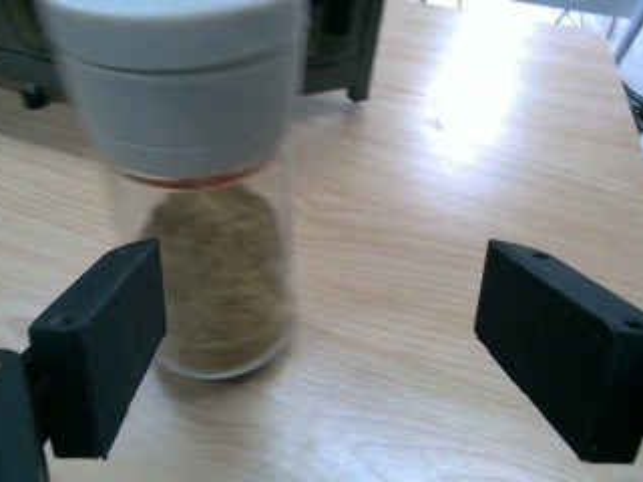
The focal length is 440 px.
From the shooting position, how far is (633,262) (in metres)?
0.188

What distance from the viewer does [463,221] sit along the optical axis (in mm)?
194

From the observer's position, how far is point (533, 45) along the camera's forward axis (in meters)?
0.348

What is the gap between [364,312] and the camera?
15.5 cm

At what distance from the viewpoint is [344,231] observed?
182 millimetres

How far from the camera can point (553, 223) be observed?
200 millimetres

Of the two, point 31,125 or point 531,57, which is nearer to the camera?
point 31,125

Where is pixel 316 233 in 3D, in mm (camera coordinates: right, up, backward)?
(-2, 3, -180)

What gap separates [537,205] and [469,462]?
0.128 m

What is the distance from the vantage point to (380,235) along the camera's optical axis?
0.183 meters

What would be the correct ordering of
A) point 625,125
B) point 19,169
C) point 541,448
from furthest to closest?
point 625,125
point 19,169
point 541,448

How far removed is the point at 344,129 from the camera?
24.0 cm

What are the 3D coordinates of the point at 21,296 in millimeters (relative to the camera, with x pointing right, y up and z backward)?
(-103, -19, -141)

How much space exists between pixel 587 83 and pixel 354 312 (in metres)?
0.261

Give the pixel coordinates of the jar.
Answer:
(199, 201)

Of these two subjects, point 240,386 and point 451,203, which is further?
point 451,203

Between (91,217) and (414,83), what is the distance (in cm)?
21.3

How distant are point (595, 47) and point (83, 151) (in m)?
0.376
